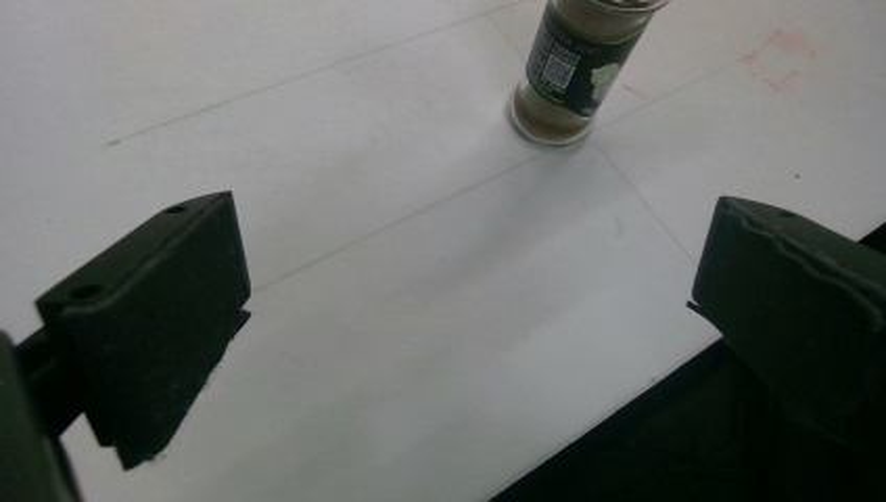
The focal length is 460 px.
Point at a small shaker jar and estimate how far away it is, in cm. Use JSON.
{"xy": [588, 28], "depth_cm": 15.8}
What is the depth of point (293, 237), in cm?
18.2
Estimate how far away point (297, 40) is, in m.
0.228
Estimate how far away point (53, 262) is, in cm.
16.9
